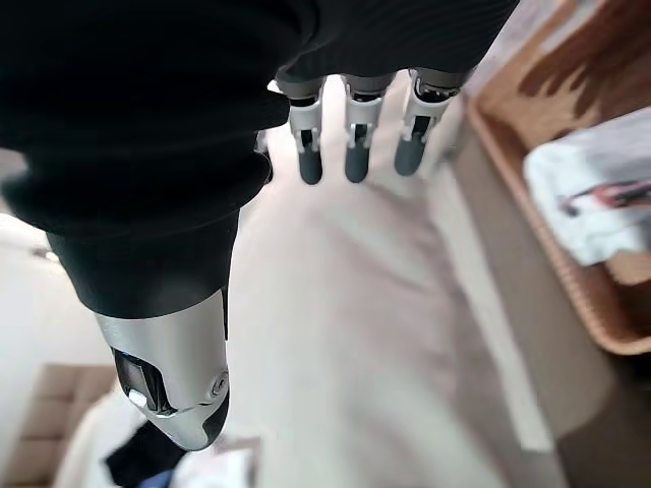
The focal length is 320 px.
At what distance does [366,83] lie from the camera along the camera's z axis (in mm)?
125

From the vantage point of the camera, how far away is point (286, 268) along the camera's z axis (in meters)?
0.408

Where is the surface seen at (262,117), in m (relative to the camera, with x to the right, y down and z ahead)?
(-0.009, -0.027, 0.061)

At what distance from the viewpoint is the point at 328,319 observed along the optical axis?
341 mm

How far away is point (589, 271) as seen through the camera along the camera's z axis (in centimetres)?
34.8

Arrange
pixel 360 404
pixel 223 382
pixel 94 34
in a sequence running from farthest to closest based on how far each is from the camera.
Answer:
pixel 360 404 > pixel 223 382 > pixel 94 34

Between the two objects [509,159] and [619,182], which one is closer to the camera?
[619,182]

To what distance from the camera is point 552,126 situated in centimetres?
44.9

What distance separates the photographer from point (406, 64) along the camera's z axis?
0.329 feet

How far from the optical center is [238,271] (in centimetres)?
49.2

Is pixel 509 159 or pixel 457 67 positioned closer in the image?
pixel 457 67

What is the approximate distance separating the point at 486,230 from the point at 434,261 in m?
0.075

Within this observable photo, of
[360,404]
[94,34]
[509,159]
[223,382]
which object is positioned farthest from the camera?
[509,159]

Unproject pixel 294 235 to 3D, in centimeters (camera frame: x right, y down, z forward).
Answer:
(-2.1, -3.1, 42.7)

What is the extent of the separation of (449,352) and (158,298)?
0.332 metres

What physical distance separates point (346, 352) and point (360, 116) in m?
0.231

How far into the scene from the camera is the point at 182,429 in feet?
0.279

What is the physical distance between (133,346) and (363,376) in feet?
0.872

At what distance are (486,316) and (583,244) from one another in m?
0.119

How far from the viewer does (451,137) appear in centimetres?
50.5

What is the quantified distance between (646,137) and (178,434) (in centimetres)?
44.5

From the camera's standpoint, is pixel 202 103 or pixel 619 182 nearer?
pixel 202 103

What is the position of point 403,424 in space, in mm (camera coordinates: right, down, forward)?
(79, 142, 276)
